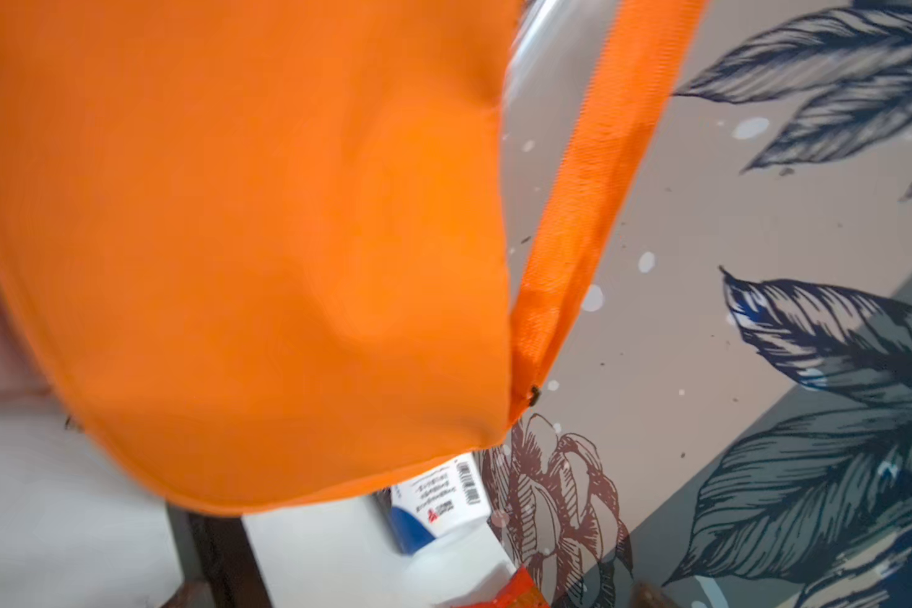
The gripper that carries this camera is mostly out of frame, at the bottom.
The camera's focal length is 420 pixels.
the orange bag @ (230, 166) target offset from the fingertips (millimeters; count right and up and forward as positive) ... -48, 83, 50
